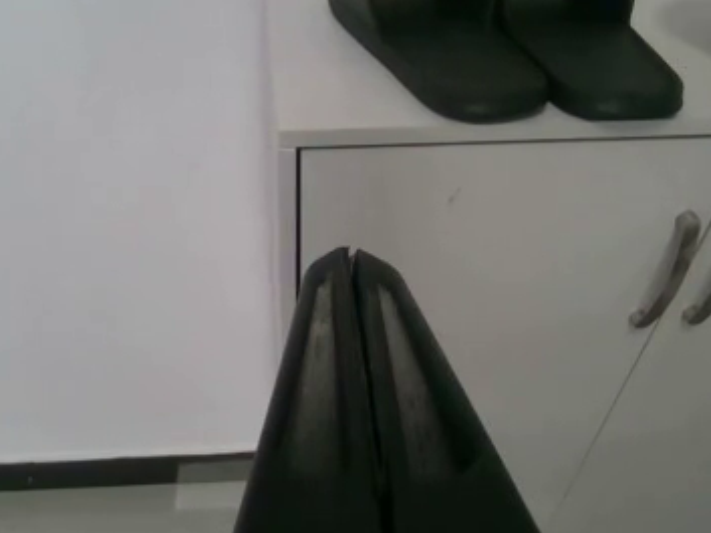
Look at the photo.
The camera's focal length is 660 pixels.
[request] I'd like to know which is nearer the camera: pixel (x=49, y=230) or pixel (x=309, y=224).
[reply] pixel (x=309, y=224)
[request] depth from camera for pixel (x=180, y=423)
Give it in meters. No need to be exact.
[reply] 0.97
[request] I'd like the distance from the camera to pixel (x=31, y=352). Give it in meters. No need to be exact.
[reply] 0.83
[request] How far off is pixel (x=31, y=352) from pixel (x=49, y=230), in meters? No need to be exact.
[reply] 0.21
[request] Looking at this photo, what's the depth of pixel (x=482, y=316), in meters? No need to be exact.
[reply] 0.47
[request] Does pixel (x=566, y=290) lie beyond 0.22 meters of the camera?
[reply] Yes
